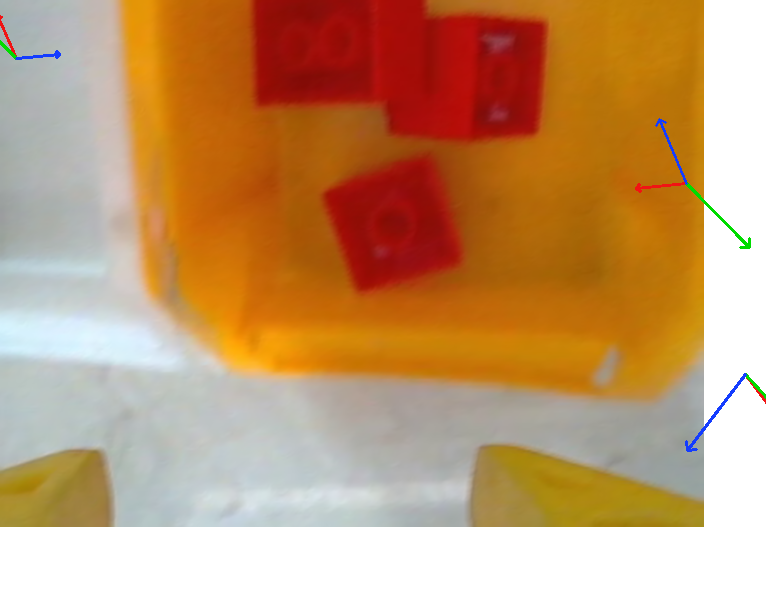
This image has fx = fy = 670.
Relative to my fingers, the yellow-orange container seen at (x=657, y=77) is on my right.
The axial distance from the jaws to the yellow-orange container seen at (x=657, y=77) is 79mm.
